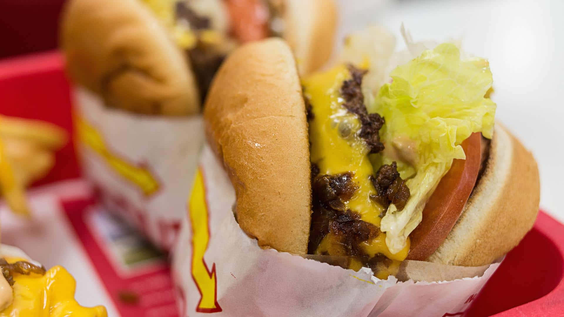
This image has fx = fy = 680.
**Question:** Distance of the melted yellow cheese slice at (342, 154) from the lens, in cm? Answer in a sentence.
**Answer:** Seen from the camera, the melted yellow cheese slice at (342, 154) lies at a depth of 23.8 centimeters.

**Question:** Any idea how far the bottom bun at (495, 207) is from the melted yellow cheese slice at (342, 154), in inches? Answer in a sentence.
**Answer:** The direct distance between the bottom bun at (495, 207) and the melted yellow cheese slice at (342, 154) works out to 2.2 inches.

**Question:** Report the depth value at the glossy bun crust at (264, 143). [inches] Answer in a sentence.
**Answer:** Looking through the camera, the glossy bun crust at (264, 143) is about 9.1 inches away.

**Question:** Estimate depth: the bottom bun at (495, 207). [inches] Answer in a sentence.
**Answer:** The distance between the lens and the bottom bun at (495, 207) is 9.2 inches.

